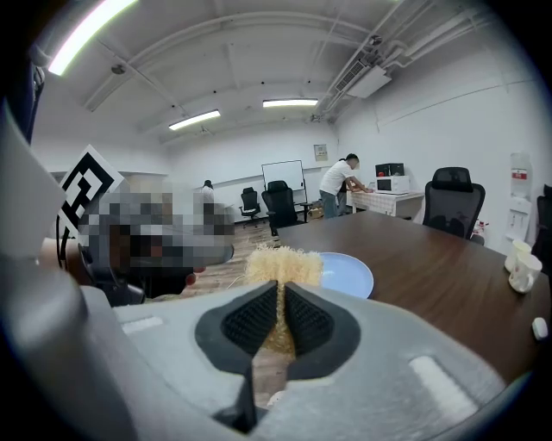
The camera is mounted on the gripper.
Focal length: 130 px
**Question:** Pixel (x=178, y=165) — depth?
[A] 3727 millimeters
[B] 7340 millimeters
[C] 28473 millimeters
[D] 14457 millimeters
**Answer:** [A]

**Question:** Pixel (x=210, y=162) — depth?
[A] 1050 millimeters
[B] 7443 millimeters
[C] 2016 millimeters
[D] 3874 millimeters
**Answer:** [D]

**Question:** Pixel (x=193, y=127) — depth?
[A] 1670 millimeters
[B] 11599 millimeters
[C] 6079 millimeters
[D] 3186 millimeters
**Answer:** [D]

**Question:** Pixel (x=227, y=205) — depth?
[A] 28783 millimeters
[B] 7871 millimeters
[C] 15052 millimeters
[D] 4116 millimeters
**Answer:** [D]

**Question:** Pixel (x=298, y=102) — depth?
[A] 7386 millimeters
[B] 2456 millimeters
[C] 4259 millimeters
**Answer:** [B]

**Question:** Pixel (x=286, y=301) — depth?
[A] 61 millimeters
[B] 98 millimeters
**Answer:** [B]

